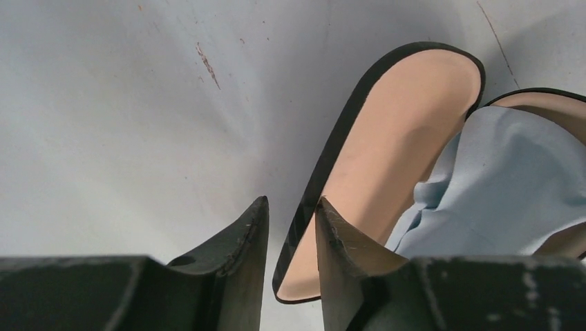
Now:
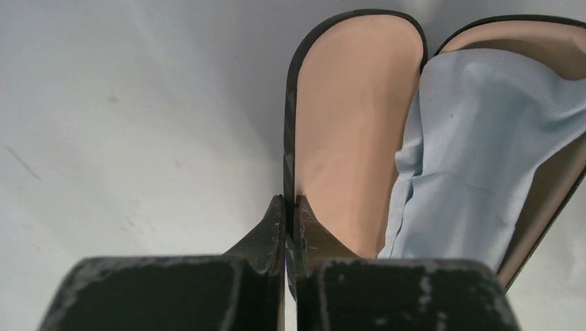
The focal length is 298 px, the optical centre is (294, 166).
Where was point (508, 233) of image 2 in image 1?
out of view
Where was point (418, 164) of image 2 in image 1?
moved
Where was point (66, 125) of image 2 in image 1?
hidden
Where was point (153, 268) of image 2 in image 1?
on the gripper
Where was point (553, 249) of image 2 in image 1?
out of view
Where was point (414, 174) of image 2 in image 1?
moved
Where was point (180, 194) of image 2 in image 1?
hidden
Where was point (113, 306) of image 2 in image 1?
on the gripper
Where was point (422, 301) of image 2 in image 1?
on the gripper
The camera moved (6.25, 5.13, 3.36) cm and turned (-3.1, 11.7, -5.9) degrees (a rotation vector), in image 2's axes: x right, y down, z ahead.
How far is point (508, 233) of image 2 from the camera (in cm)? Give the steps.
Match in image 1: out of view, so can't triangulate
Depth ≈ 13.2 cm
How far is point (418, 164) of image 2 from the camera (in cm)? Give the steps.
Match in image 1: it moved, so can't triangulate
Depth ≈ 14.1 cm
